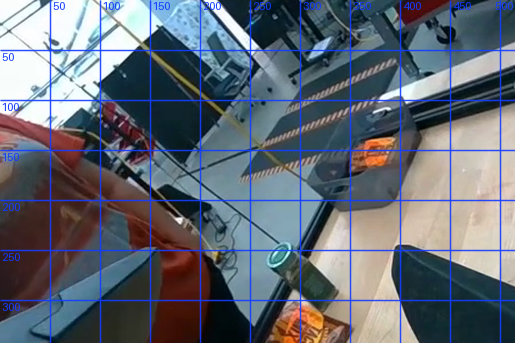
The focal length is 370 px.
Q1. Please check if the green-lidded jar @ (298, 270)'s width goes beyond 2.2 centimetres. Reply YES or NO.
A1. YES

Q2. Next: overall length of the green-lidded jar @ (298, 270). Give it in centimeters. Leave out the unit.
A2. 11.3

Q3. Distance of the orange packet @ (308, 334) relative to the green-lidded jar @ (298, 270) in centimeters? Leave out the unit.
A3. 9.0

